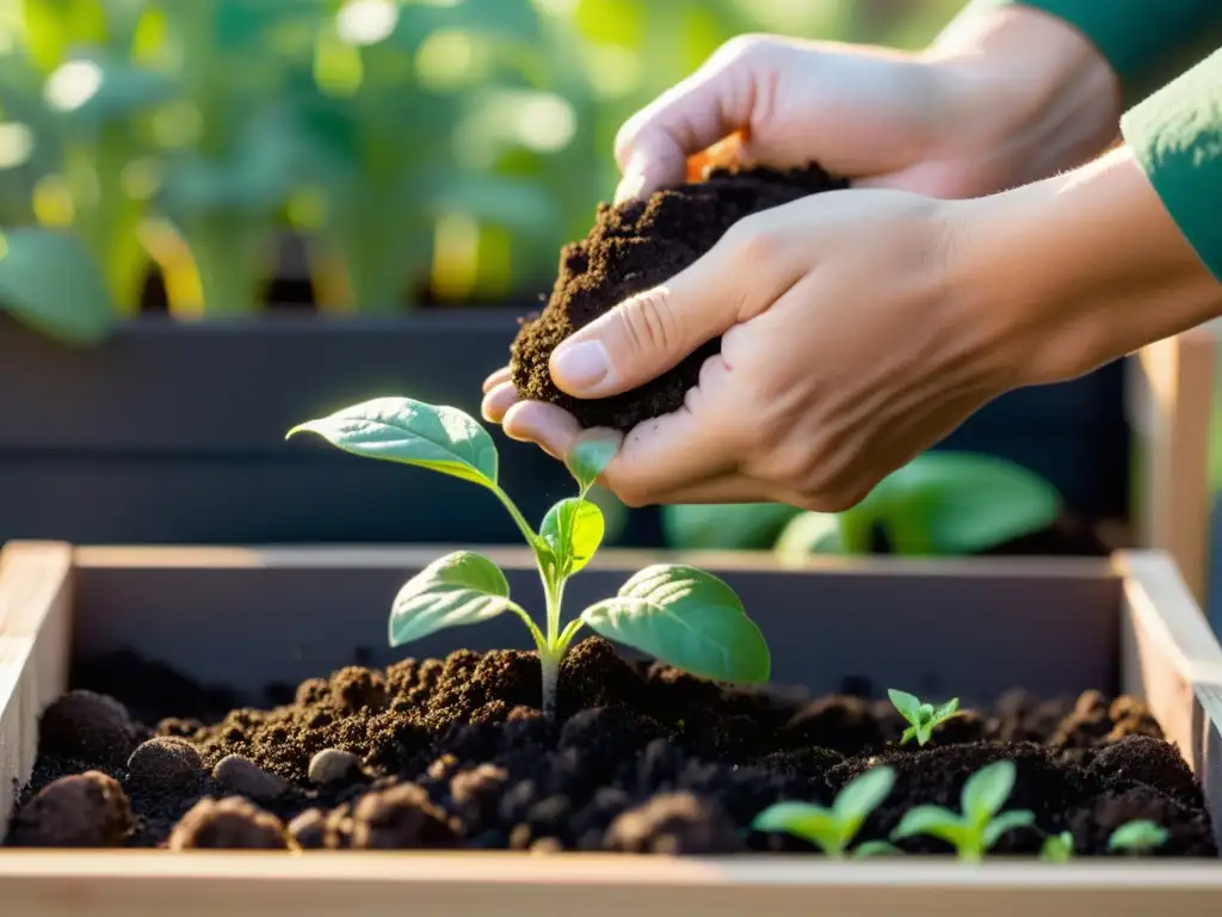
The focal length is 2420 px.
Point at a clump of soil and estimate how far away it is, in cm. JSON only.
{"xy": [642, 268], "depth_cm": 84.2}
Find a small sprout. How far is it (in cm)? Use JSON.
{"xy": [560, 552], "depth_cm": 78.3}
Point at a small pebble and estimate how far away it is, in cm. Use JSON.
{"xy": [74, 814], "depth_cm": 70.8}
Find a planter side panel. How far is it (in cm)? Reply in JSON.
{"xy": [794, 615], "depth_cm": 96.9}
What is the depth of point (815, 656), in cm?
97.1
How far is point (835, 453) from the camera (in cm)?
84.0
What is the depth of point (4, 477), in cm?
121.0
